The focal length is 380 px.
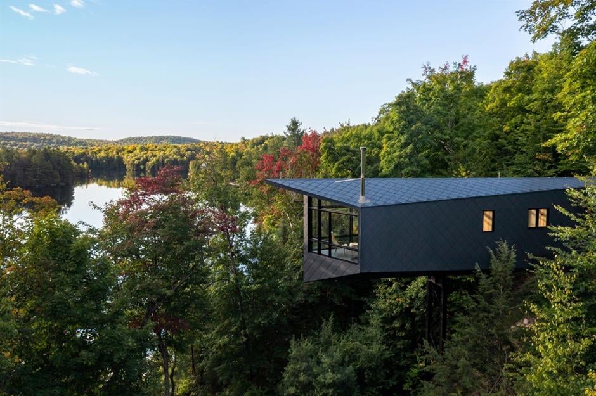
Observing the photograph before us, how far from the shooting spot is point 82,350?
9055 millimetres

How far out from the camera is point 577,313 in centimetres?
808

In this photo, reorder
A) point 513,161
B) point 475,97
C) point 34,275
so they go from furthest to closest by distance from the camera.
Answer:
point 475,97 > point 513,161 > point 34,275

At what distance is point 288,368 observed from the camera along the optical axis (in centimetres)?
1122

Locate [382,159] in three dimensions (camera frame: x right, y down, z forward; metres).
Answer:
(5.04, -2.28, 22.56)

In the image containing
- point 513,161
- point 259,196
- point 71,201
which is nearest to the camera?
point 513,161

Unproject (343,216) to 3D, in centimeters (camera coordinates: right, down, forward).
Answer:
(214, 85, 1747)

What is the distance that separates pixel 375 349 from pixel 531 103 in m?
16.3

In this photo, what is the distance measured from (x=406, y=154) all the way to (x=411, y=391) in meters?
12.0

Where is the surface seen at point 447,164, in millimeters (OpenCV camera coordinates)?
(9353, -2096, 23453)

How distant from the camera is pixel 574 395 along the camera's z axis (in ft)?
23.8

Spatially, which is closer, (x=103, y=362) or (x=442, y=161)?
(x=103, y=362)

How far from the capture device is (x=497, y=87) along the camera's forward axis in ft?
77.8

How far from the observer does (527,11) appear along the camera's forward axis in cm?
1283

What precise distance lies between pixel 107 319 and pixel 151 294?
7.61 feet

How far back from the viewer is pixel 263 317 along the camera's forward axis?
47.0 ft

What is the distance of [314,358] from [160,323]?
5.72 meters

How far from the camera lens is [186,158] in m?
60.5

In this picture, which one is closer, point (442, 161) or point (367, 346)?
point (367, 346)

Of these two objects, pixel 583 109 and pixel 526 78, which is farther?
pixel 526 78

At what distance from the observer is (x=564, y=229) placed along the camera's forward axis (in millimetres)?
8852

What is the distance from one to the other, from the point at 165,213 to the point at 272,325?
5.99 m

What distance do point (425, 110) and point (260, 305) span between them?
1528 centimetres
